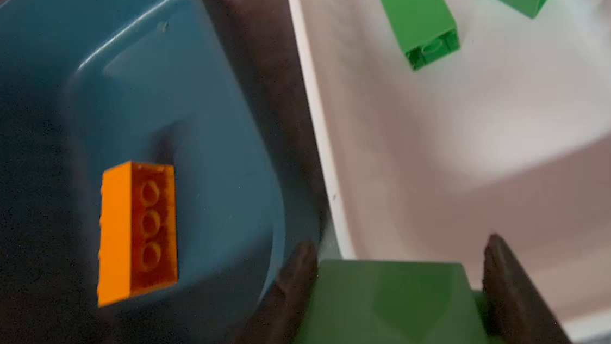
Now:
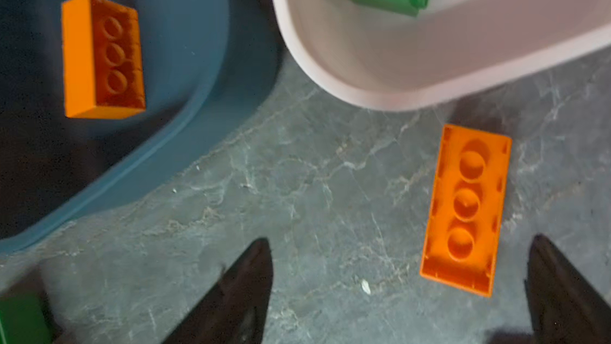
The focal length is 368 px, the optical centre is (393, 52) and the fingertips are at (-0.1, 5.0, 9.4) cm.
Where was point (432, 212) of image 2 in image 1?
out of view
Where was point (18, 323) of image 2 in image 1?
out of view
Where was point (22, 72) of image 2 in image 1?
[52, 237]
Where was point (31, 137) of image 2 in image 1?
[56, 321]
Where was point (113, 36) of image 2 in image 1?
[150, 201]
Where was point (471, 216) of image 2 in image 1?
out of view
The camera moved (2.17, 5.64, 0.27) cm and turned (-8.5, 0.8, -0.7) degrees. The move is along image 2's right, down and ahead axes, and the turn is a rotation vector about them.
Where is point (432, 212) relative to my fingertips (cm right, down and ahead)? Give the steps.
Same point in image 1: out of view, so can't triangulate
Depth ≈ 17.0 cm
Right of the camera ≈ 1.8 cm
Down from the camera ≈ 6.9 cm
Offset = (right, down, depth) - fingertips = (1.8, 6.9, 17.0) - (-0.1, 5.0, 9.4) = (1.9, 1.9, 7.6) cm
Between the fingers? no
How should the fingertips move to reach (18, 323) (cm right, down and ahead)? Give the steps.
Same point in image 1: out of view, so can't triangulate
Depth ≈ 19.9 cm
Right of the camera ≈ -20.4 cm
Down from the camera ≈ 13.8 cm
Offset = (right, down, depth) - fingertips = (-20.4, 13.8, 19.9) - (-0.1, 5.0, 9.4) = (-20.3, 8.8, 10.5) cm
Between the fingers? no
